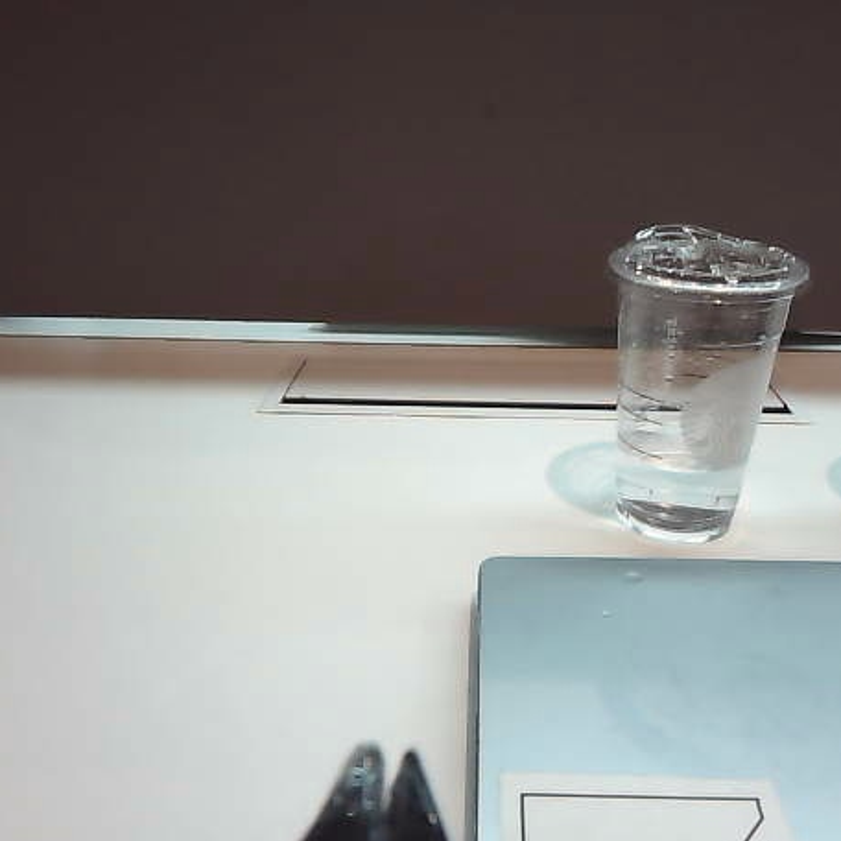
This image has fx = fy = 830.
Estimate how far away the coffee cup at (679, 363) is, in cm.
44.3
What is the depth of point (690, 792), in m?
0.280
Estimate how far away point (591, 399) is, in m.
0.639
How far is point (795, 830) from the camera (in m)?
0.267
